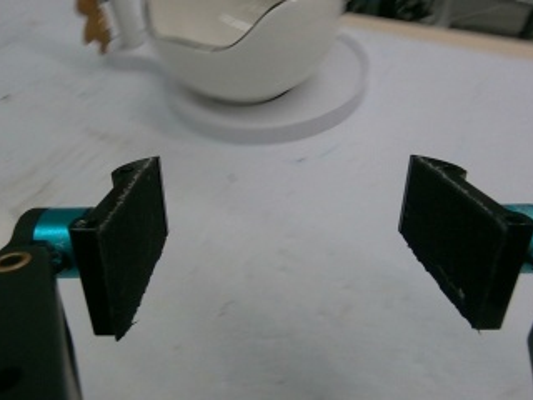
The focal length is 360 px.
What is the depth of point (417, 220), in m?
0.103
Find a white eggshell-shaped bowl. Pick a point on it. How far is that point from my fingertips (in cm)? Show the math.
Where the fingertips would meet: at (282, 227), depth ≈ 11.2 cm
White eggshell-shaped bowl: at (244, 45), depth ≈ 20.2 cm
Forward = object depth - fingertip depth = 20.2 - 11.2 = 9.0 cm
Right of the fingertips ≈ -1.4 cm
Down from the fingertips ≈ -9.5 cm
Total distance = √(forward² + right² + down²) = √(9.0² + (-1.4)² + (-9.5)²) = 13.2 cm
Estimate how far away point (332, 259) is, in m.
0.188
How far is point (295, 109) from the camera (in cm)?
25.6
